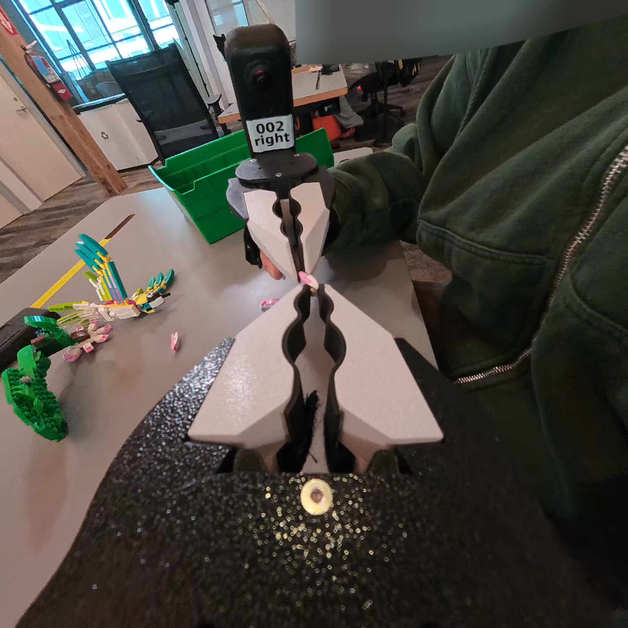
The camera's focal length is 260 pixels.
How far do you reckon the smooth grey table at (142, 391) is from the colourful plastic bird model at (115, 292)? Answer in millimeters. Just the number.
142
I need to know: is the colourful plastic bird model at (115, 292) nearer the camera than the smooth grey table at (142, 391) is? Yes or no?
No
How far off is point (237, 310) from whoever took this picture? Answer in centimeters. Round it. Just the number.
34
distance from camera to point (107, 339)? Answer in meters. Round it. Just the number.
0.35
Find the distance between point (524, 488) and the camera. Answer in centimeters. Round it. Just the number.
6
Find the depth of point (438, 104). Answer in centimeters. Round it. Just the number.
29
